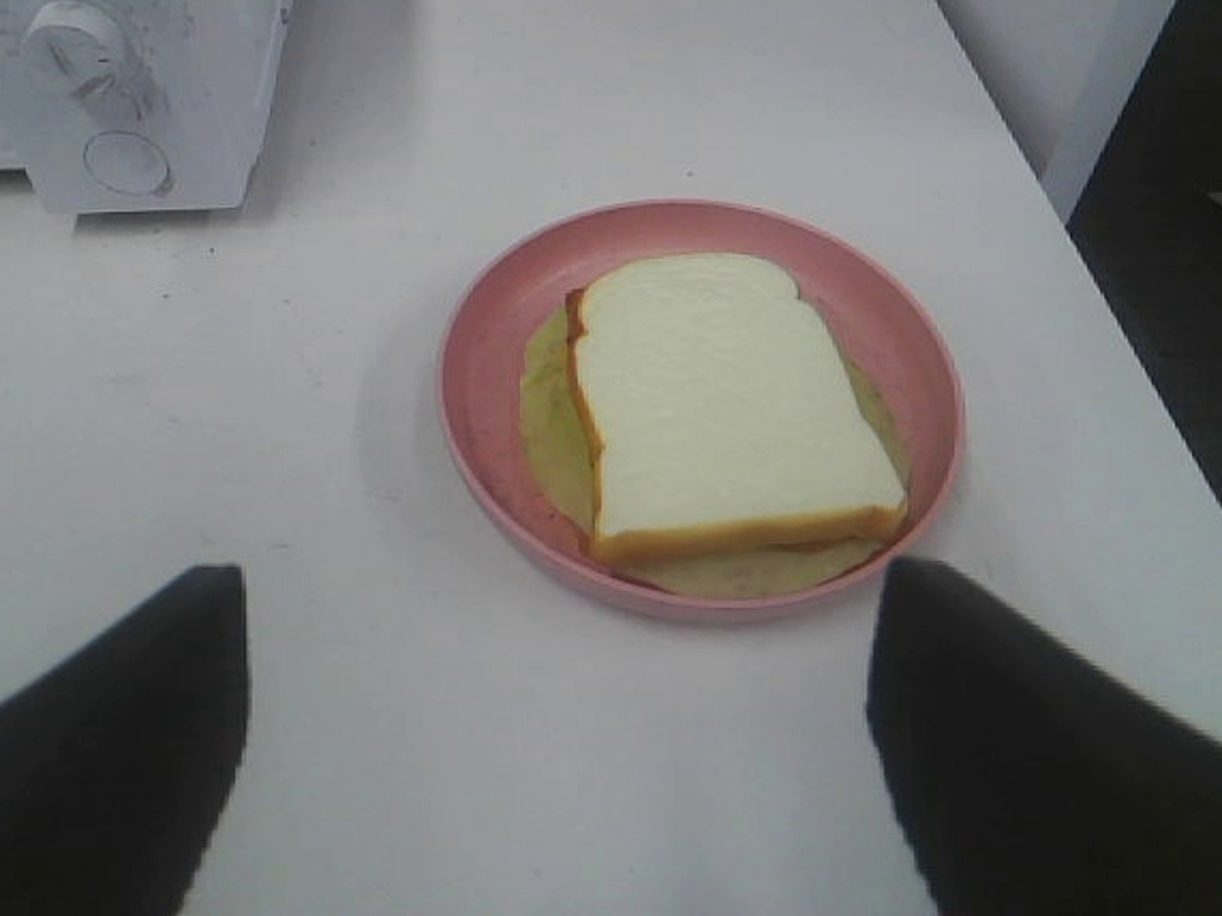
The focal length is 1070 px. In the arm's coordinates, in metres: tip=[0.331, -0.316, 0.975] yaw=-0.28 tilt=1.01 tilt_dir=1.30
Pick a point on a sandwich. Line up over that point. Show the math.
Sandwich: at (735, 409)
Spot straight below the gripper: below the picture
Gap right in the picture ≈ 0.069 m
Gap up in the picture ≈ 0.172 m
Picture right, in the arm's axes = (cos(yaw), sin(yaw)) = (cos(-0.28), sin(-0.28)) = (0.961, -0.276)
Picture up, in the arm's axes = (-sin(yaw), cos(yaw)) = (0.276, 0.961)
Move = gap right · picture right + gap up · picture up = 0.069 · (0.961, -0.276) + 0.172 · (0.276, 0.961) = (0.114, 0.146) m
Goal = tip + move = (0.331, -0.316) + (0.114, 0.146) = (0.445, -0.170) m
Length of the move = √(0.114² + 0.146²) = 0.185 m
Already lined up (within 0.02 m)? 0.185 ≥ 0.02, so no
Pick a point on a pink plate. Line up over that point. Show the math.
Pink plate: at (486, 450)
Spot straight below the gripper: below the picture
Gap right in the picture ≈ -0.023 m
Gap up in the picture ≈ 0.180 m
Picture right, in the arm's axes = (cos(yaw), sin(yaw)) = (cos(-0.28), sin(-0.28)) = (0.961, -0.276)
Picture up, in the arm's axes = (-sin(yaw), cos(yaw)) = (0.276, 0.961)
Move = gap right · picture right + gap up · picture up = -0.023 · (0.961, -0.276) + 0.180 · (0.276, 0.961) = (0.028, 0.179) m
Goal = tip + move = (0.331, -0.316) + (0.028, 0.179) = (0.359, -0.137) m
Length of the move = √(0.028² + 0.179²) = 0.181 m
Already lined up (within 0.02 m)? 0.181 ≥ 0.02, so no
